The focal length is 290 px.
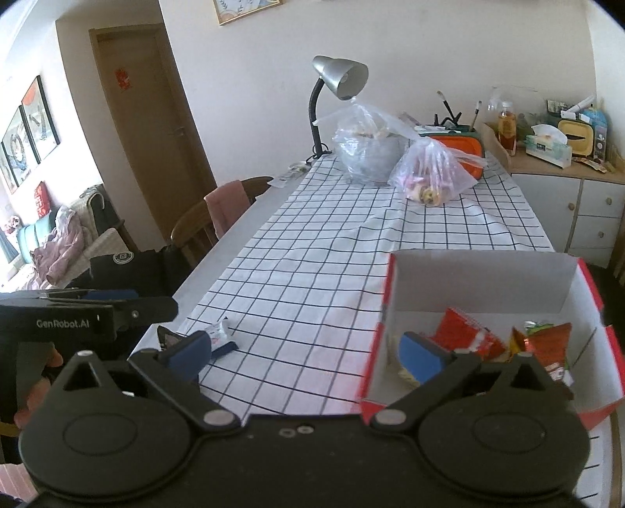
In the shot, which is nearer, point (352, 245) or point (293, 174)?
point (352, 245)

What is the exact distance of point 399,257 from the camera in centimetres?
36.6

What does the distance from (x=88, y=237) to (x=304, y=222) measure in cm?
171.5

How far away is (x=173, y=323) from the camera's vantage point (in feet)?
1.703

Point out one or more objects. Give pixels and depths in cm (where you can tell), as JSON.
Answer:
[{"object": "red box", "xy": [582, 289]}, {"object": "lamp", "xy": [340, 78], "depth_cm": 70.0}]

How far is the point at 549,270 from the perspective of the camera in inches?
11.43

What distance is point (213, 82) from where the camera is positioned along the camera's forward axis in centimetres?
107.6

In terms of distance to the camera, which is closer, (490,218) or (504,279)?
(504,279)

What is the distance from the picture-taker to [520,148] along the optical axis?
76.4 centimetres

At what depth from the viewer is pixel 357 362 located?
0.370 meters

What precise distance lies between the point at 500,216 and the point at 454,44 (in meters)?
0.729

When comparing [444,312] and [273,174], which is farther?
[273,174]

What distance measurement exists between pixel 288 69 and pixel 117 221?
1.627m

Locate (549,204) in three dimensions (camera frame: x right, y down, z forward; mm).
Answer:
(774, -199, 676)

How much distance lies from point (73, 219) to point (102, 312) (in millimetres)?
2022

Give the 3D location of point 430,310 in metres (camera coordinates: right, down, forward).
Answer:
(0.181, 0.066, 0.400)

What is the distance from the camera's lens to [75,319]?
0.118 meters

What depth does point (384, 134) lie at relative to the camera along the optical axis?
71.7cm
